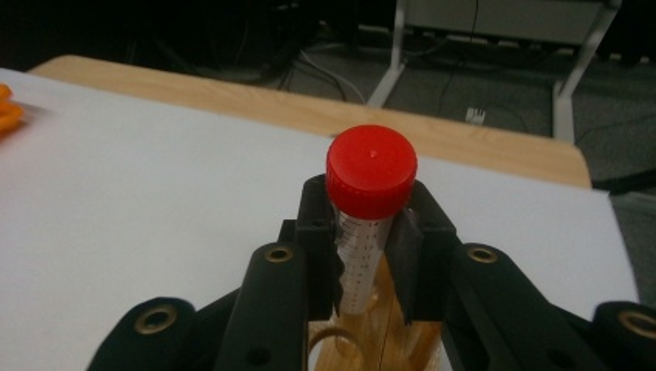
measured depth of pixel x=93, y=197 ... 314 mm
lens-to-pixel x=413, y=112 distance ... 1464 mm
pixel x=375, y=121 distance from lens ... 414 mm
